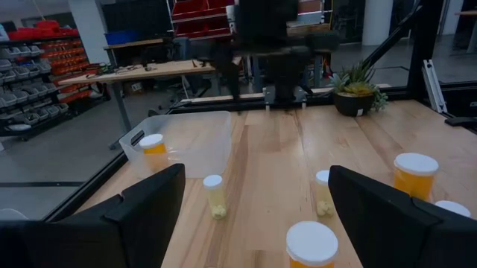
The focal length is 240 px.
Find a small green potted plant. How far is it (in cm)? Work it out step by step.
Pixel: (358, 96)
Edge pixels: (347, 70), (366, 112)
Span in pixels = √((366 - 347)² + (112 - 70)²) = 46 px
Real span ≈ 11.9 cm
Depth = focal length × real span / span in pixels = 240 × 11.9 / 46 = 62.1 cm
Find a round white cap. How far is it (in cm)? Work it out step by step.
Pixel: (151, 141)
Edge pixels: (139, 145), (162, 137)
Span in pixels = √((162 - 139)² + (145 - 137)²) = 24 px
Real span ≈ 4.4 cm
Depth = focal length × real span / span in pixels = 240 × 4.4 / 24 = 44.0 cm
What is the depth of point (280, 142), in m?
0.53
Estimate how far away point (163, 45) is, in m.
3.11
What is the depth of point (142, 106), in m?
3.74
